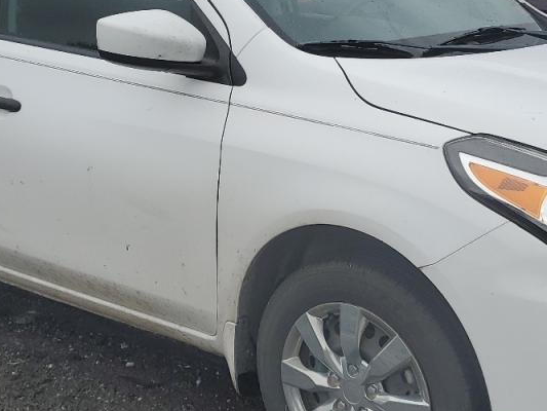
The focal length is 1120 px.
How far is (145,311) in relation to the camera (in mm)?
3467

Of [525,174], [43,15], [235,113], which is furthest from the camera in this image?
[43,15]

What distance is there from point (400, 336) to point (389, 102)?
60 centimetres

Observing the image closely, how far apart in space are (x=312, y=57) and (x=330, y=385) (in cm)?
90

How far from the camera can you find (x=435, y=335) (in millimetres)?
2735

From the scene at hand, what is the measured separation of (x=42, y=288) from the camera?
151 inches

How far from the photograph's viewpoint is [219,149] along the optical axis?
3.12 meters

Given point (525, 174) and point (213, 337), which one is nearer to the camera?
point (525, 174)

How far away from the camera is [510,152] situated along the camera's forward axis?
2706 mm

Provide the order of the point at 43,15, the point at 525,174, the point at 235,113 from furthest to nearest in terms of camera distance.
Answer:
the point at 43,15, the point at 235,113, the point at 525,174

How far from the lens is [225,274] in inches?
125

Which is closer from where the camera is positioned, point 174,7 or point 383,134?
point 383,134

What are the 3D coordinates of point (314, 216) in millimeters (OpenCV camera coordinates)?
(106, 27, 2895)

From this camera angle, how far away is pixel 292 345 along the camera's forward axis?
10.1 ft

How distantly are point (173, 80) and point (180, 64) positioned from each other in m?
0.12

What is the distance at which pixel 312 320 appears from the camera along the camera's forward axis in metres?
3.00

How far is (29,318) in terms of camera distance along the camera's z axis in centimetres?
460

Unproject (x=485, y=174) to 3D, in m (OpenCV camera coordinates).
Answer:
(0.51, -0.08, 2.68)

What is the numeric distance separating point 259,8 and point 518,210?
1.08 meters

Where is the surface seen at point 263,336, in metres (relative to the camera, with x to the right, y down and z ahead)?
(-0.03, 0.37, 3.14)

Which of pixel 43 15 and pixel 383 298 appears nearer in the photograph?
pixel 383 298

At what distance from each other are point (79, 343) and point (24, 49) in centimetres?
121

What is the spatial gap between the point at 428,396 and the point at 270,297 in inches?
22.3
